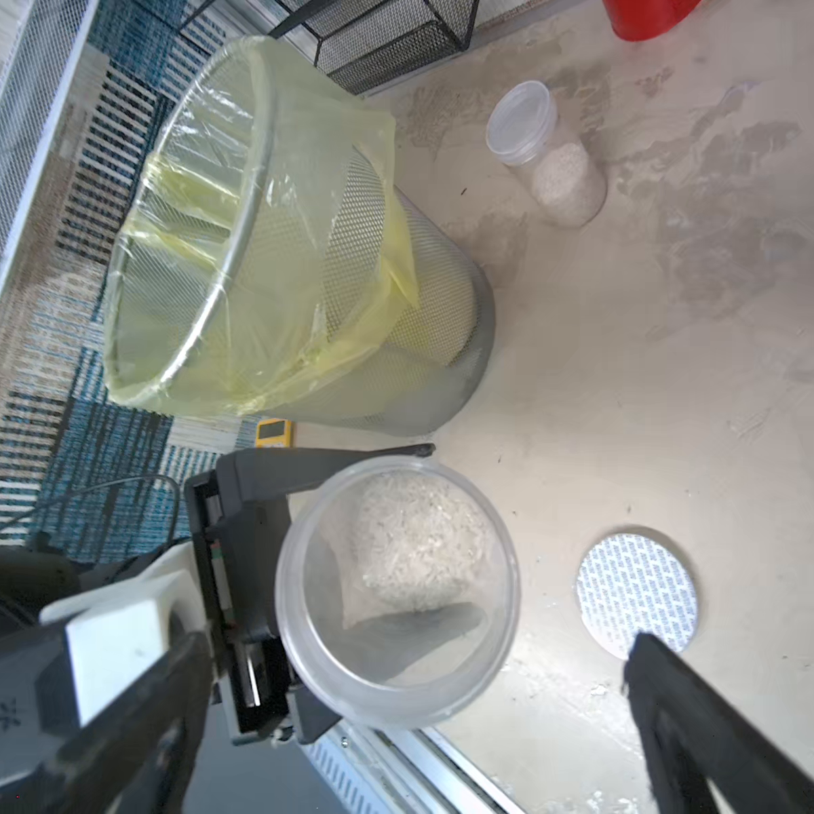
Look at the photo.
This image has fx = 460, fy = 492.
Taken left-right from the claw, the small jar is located 82 mm to the right.
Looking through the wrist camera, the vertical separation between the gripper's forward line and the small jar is 97 mm up.
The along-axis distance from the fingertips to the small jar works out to 329 mm.
